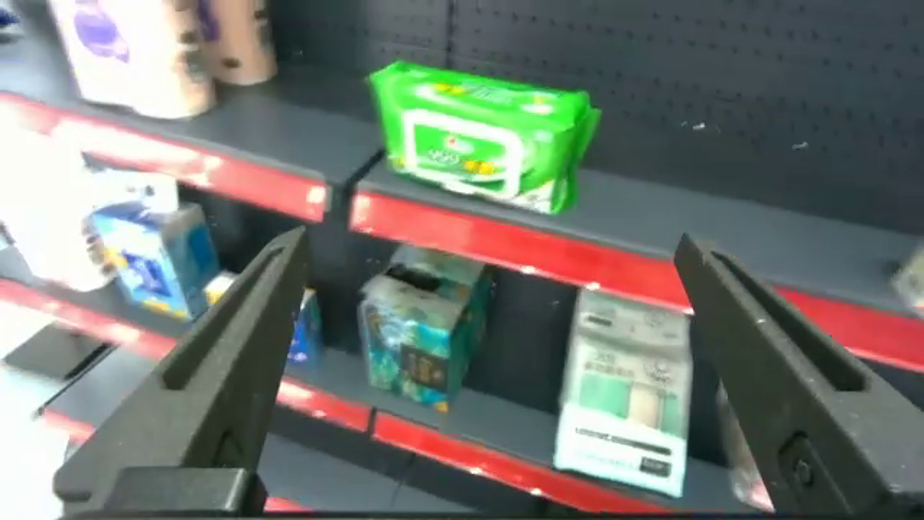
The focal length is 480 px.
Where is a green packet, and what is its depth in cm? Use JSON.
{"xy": [488, 137], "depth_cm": 40.5}
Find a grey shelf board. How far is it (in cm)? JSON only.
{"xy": [826, 257], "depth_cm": 43.1}
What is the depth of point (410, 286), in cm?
63.9
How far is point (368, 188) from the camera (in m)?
0.46
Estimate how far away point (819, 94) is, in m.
0.55
